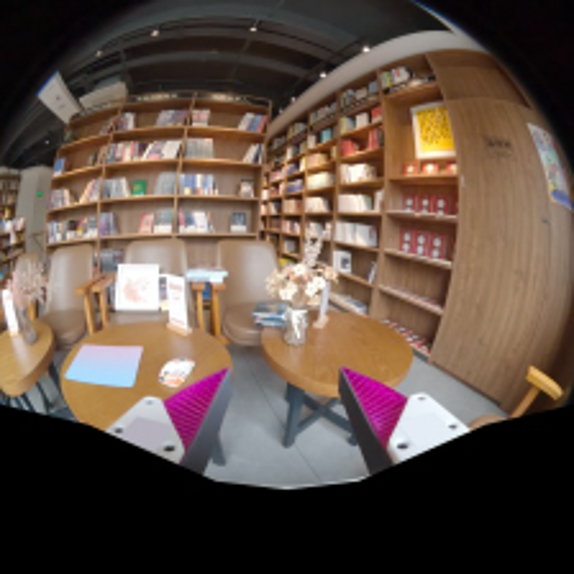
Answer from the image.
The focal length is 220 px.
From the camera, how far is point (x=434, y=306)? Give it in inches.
63.7 in
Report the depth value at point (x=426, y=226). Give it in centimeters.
180.3 cm
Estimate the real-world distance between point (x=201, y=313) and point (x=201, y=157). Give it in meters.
1.619 m
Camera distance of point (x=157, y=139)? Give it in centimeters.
168.1 cm
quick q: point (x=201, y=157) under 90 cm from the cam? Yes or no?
no
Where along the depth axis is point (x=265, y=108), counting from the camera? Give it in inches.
73.5 in
